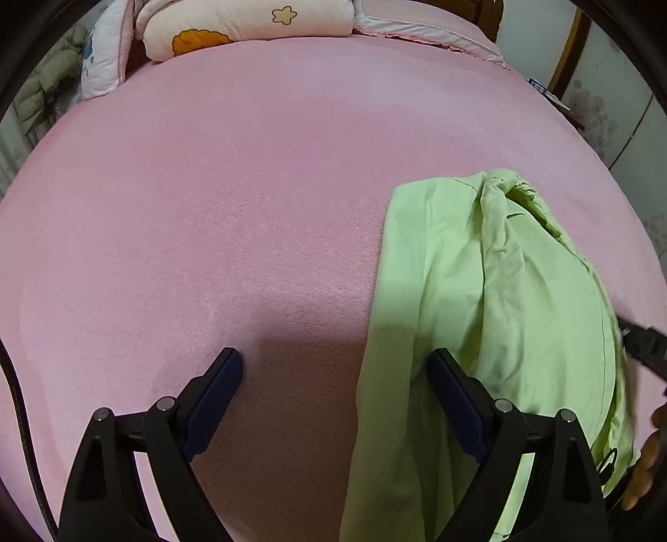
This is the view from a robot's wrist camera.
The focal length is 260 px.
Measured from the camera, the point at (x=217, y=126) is 23.3 centimeters away.
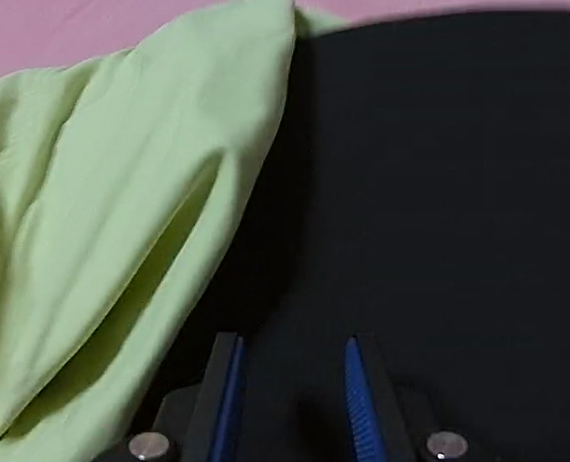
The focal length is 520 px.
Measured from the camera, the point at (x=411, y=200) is 16.4 centimeters away.
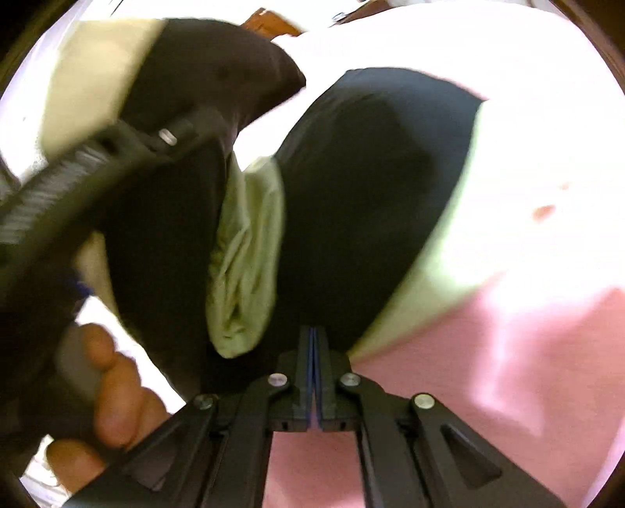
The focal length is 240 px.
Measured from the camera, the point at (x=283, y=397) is 7.0 centimeters away.
